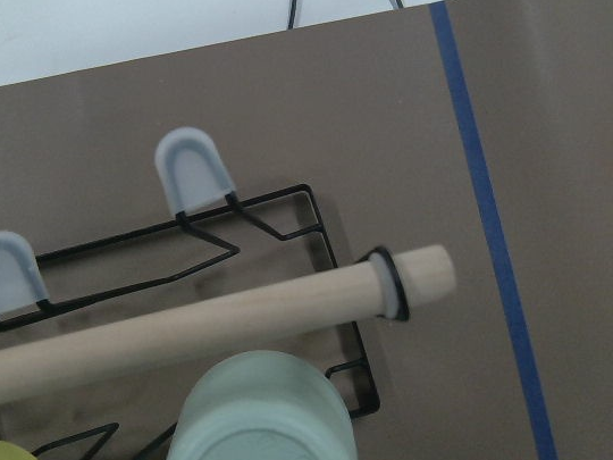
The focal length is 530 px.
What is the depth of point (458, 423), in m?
0.294
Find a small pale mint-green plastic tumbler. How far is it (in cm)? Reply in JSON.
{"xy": [263, 436], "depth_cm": 14.9}
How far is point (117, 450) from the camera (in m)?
0.304
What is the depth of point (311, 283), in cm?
13.5
